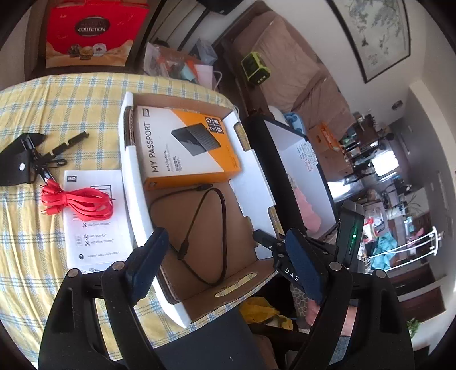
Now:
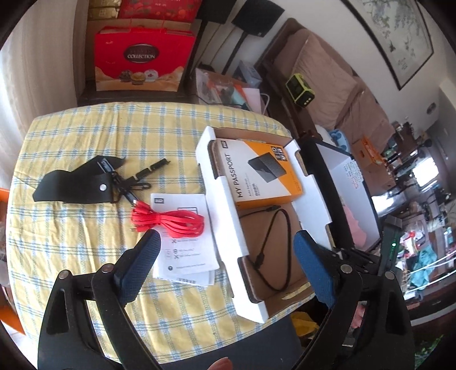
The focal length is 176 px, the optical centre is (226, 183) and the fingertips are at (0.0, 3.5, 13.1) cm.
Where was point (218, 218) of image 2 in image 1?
[129, 197]
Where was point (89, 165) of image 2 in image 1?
[14, 144]
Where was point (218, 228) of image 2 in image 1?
[130, 209]
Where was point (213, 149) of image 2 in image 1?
[130, 117]
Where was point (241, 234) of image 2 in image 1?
[147, 215]
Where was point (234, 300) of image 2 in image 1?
[157, 296]
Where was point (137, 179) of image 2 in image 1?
[54, 155]
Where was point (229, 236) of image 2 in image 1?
[137, 219]
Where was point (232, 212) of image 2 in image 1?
[137, 189]
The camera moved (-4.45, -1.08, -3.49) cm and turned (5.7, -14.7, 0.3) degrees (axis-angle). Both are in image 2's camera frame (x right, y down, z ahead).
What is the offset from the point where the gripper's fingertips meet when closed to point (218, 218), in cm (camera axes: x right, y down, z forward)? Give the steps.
Match in image 1: (129, 197)
Lens distortion: too large to triangulate
Estimated depth ≈ 20.7 cm
Right of the camera = (x - centre x) · depth / focal length = (218 - 226) · 20.7 / 176 = -0.9 cm
Down from the camera = (y - centre y) · depth / focal length = (218 - 183) · 20.7 / 176 = 4.1 cm
Offset = (right, down, depth) - fingertips = (-0.9, 4.1, 20.7) - (0.0, 3.5, 13.1) = (-0.9, 0.6, 7.6) cm
Is that point where the fingertips would close? no
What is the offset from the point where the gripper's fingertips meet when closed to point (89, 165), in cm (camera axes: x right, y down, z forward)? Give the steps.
Match in image 1: (14, 144)
Lens distortion: too large to triangulate
Estimated depth ≈ 18.7 cm
Right of the camera ≈ -18.9 cm
Down from the camera ≈ -2.4 cm
Offset = (right, down, depth) - fingertips = (-18.9, -2.4, 18.7) - (0.0, 3.5, 13.1) = (-18.9, -5.9, 5.6) cm
Is that point where the fingertips would close? no
